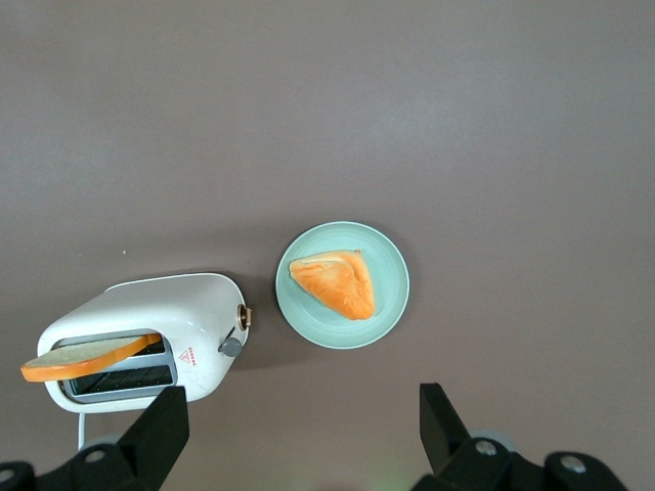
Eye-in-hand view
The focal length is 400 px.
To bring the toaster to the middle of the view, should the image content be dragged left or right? right
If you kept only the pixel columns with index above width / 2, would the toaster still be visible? no
